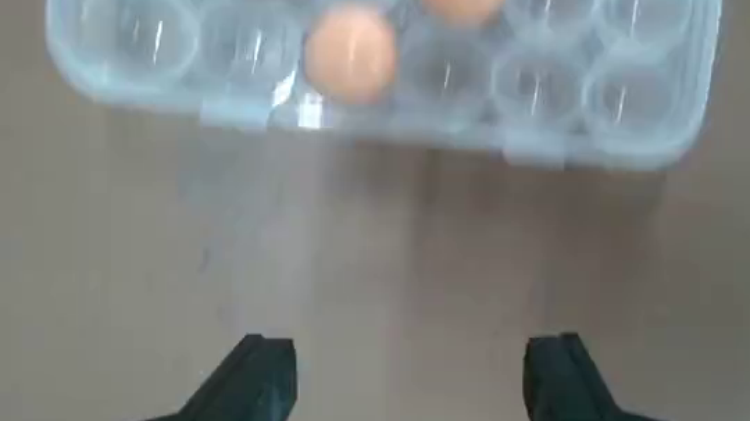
the orange-brown egg at (350, 46) est. width = 4.0 cm
